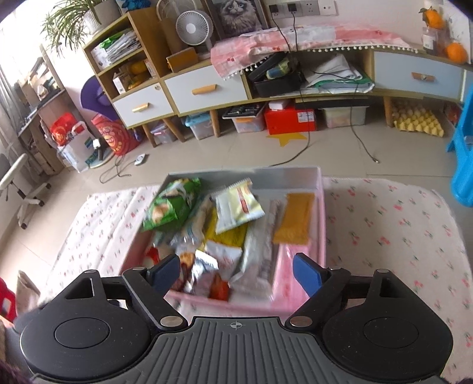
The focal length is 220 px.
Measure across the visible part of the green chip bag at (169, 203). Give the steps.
True size ≈ 5.3 cm
Endpoints: (157, 195), (188, 215)
Size in pixels = √((188 − 157)² + (215 − 195)²) = 37 px
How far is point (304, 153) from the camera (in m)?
0.86
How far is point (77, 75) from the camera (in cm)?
111.8
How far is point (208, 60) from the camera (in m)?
0.79
